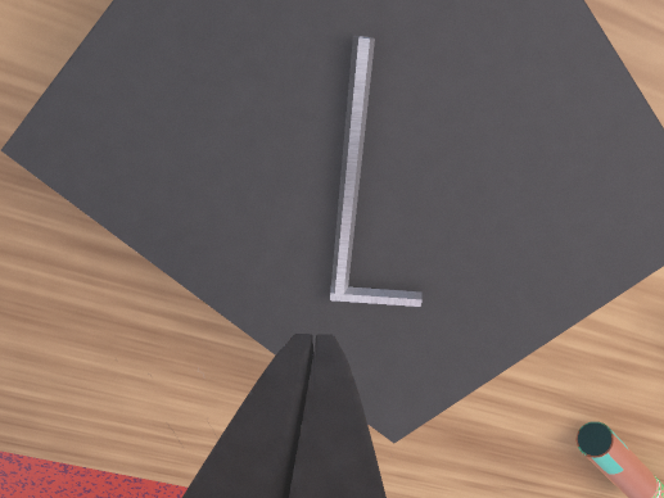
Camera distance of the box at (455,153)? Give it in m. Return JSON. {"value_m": 0.136}
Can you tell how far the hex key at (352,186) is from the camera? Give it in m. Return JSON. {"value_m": 0.137}
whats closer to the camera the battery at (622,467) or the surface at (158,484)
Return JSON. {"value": "battery at (622,467)"}
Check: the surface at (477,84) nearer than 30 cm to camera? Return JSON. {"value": true}
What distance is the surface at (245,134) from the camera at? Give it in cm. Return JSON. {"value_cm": 13.6}
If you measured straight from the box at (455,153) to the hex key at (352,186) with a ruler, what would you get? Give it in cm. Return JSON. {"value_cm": 3.4}
